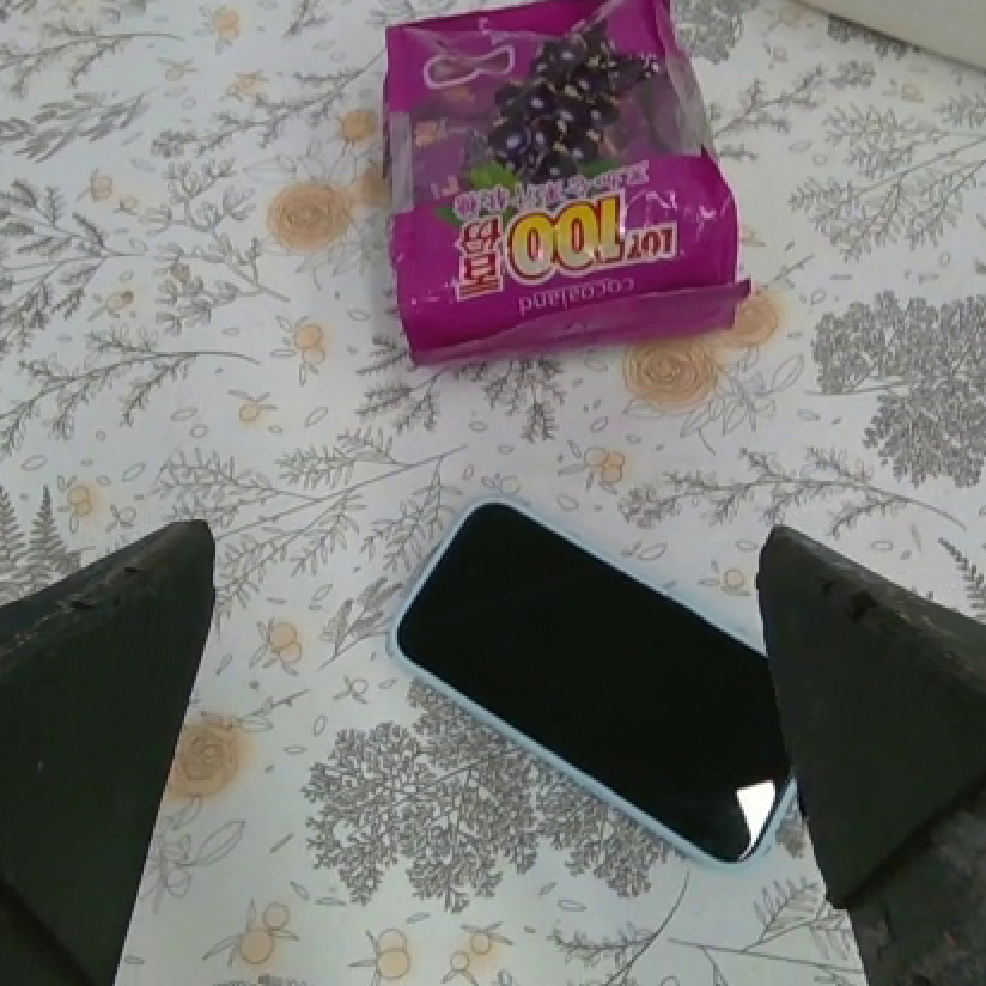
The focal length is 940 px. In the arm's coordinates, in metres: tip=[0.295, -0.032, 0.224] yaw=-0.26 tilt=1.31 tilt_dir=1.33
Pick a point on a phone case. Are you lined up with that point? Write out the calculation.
Phone case: at (496, 723)
Spot straight below the gripper: (528, 724)
Gap right in the image ~ -0.010 m
Gap up in the image ~ 0.000 m
Image right, in the arm's axes = (cos(yaw), sin(yaw)) = (cos(-0.26), sin(-0.26)) = (0.966, -0.257)
Image up, in the arm's axes = (-sin(yaw), cos(yaw)) = (0.257, 0.966)
Move = gap right * image right + gap up * image up = -0.010 * (0.966, -0.257) + 0.000 * (0.257, 0.966) = (-0.010, 0.003) m
Target = tip + move = (0.295, -0.032) + (-0.010, 0.003) = (0.285, -0.029) m
Length of the move = sqrt((-0.010)**2 + 0.003**2) = 0.010 m
Lined up (within 0.02 m)? 0.010 < 0.02, so yes
